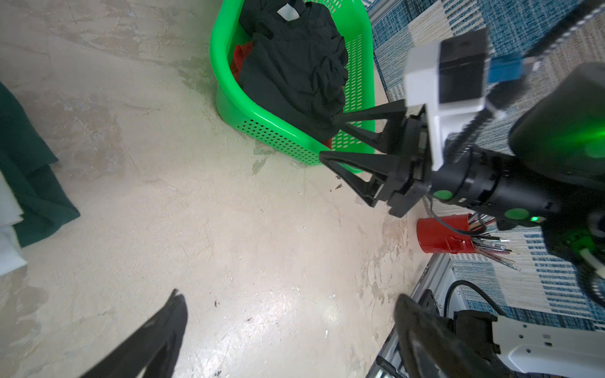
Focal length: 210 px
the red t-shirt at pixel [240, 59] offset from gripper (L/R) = 6.4cm to the left
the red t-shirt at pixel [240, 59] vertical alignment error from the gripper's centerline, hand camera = 10.0cm up
